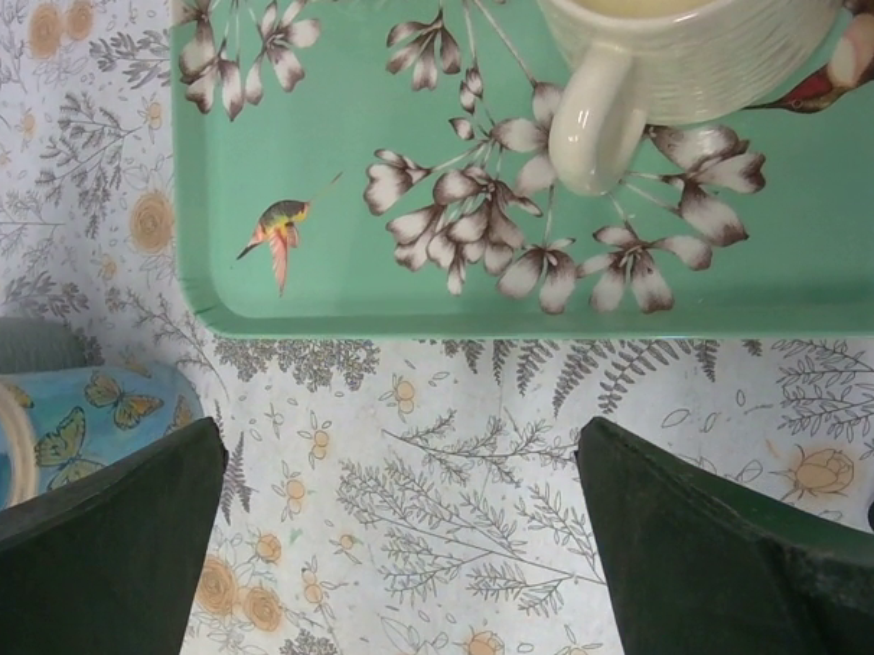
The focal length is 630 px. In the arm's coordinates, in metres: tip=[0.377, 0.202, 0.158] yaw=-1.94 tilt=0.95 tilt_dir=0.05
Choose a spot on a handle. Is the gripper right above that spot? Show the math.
Handle: pixel (597, 126)
Where the gripper would land: (567, 382)
Gap right in the picture: about 0.029 m
Gap up in the picture: about 0.088 m
Picture right, in the arm's axes = (cos(yaw), sin(yaw)) = (cos(-1.94), sin(-1.94)) = (-0.361, -0.933)
Picture up, in the arm's axes = (-sin(yaw), cos(yaw)) = (0.933, -0.361)
Move = gap right * picture right + gap up * picture up = 0.029 * (-0.361, -0.933) + 0.088 * (0.933, -0.361) = (0.072, -0.059) m
Goal = tip + move = (0.377, 0.202) + (0.072, -0.059) = (0.449, 0.143) m
Length of the move = sqrt(0.072^2 + (-0.059)^2) = 0.093 m
Lined up (within 0.02 m)? 0.093 >= 0.02, so no
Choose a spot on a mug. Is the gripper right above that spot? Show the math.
Mug: pixel (674, 65)
Where the gripper would land: (567, 382)
Gap right in the picture: about 0.050 m
Gap up in the picture: about 0.106 m
Picture right, in the arm's axes = (cos(yaw), sin(yaw)) = (cos(-1.94), sin(-1.94)) = (-0.361, -0.933)
Picture up, in the arm's axes = (-sin(yaw), cos(yaw)) = (0.933, -0.361)
Move = gap right * picture right + gap up * picture up = 0.050 * (-0.361, -0.933) + 0.106 * (0.933, -0.361) = (0.081, -0.085) m
Goal = tip + move = (0.377, 0.202) + (0.081, -0.085) = (0.458, 0.117) m
Length of the move = sqrt(0.081^2 + (-0.085)^2) = 0.117 m
Lined up (within 0.02 m)? 0.117 >= 0.02, so no
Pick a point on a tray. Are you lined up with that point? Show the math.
Tray: pixel (827, 198)
Where the gripper would land: (567, 382)
Gap right in the picture: about 0.096 m
Gap up in the picture: about 0.073 m
Picture right, in the arm's axes = (cos(yaw), sin(yaw)) = (cos(-1.94), sin(-1.94)) = (-0.361, -0.933)
Picture up, in the arm's axes = (-sin(yaw), cos(yaw)) = (0.933, -0.361)
Move = gap right * picture right + gap up * picture up = 0.096 * (-0.361, -0.933) + 0.073 * (0.933, -0.361) = (0.033, -0.116) m
Goal = tip + move = (0.377, 0.202) + (0.033, -0.116) = (0.410, 0.086) m
Length of the move = sqrt(0.033^2 + (-0.116)^2) = 0.121 m
Lined up (within 0.02 m)? 0.121 >= 0.02, so no
